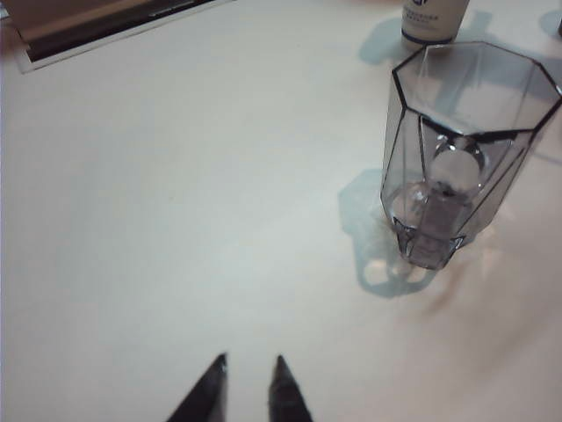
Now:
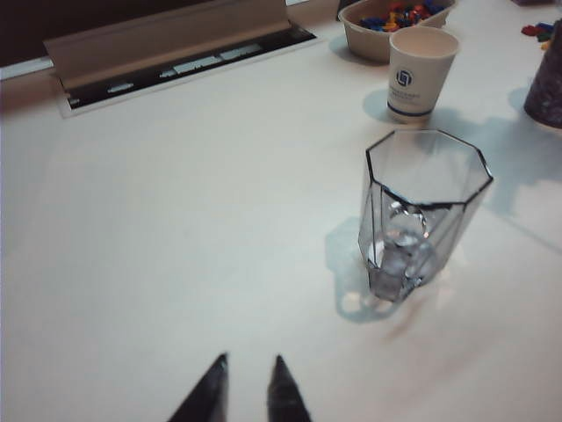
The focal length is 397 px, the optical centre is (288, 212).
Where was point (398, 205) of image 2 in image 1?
[442, 139]
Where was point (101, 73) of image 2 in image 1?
[64, 21]
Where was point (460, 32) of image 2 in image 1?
out of view
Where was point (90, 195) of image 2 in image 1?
[52, 160]
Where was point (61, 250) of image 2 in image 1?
[18, 226]
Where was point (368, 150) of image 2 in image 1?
[395, 71]
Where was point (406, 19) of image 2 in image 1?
out of view
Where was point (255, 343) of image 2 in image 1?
[260, 327]
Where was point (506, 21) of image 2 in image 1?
out of view
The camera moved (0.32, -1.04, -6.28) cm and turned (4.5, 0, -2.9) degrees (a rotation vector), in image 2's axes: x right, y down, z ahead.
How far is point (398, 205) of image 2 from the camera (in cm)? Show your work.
In image 1: (442, 139)
Lens distortion: small
Corrected for the turn = (442, 139) rotated by (-4.5, 0, 2.9) degrees = (443, 179)
Shift in x = 443 - 398 = 45 px
Pixels from centre = 443 - 288 = 155 px
Depth = (focal length × move right - pixels from centre × move ahead) / shift = (397 × 0.32 - 155 × (-6.28)) / 45 = (127.04 - (-973.4)) / 45 = 1100.44 / 45 = 24.5 cm
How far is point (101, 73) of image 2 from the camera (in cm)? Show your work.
In image 1: (64, 21)
Lens distortion: small
Corrected for the turn = (64, 21) rotated by (-4.5, 0, 2.9) degrees = (81, 48)
Shift in y = 48 - 73 = -25 px
Pixels from centre = 48 - 212 = -164 px
Depth = (focal length × move down - pixels from centre × move ahead) / shift = (397 × (-1.04) - (-164) × (-6.28)) / (-25) = (-412.88 - 1029.92) / (-25) = -1442.8 / (-25) = 57.7 cm
